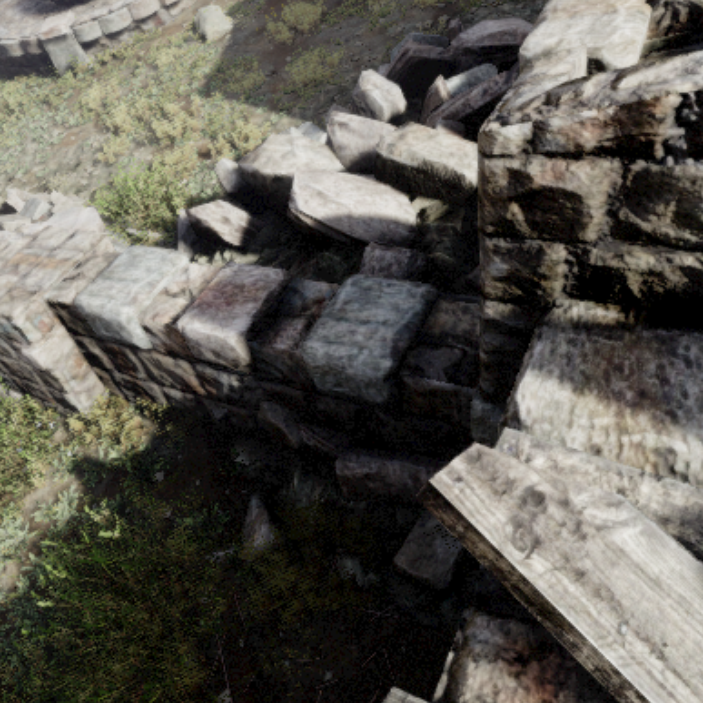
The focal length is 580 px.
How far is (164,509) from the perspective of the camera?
5.13 meters

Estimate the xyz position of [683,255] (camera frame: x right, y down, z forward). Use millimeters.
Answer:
(1095, -321, 2085)

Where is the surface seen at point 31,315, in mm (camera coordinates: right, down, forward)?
(-2880, -327, 4931)

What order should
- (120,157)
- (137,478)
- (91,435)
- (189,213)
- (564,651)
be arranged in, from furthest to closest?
(120,157), (189,213), (91,435), (137,478), (564,651)

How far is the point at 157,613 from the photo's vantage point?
180 inches

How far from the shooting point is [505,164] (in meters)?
2.07

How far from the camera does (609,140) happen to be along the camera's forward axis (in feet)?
6.23

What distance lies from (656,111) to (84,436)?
18.4 ft

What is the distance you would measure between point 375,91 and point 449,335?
12.5 ft

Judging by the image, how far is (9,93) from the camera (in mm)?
10608

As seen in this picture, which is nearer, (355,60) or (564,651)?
(564,651)

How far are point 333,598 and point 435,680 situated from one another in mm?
842

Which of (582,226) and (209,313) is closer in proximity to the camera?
(582,226)

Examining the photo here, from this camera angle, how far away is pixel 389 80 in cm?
679

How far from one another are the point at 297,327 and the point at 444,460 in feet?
4.62

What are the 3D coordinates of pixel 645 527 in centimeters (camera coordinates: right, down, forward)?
(69, 42, 146)

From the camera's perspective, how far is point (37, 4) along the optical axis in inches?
491

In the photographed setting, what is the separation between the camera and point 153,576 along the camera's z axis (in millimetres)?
4752

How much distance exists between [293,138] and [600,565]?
5590mm

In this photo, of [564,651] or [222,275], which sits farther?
[222,275]

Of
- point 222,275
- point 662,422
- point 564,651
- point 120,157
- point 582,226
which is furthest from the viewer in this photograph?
point 120,157

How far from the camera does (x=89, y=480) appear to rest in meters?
5.47

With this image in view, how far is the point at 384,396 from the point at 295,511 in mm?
1346
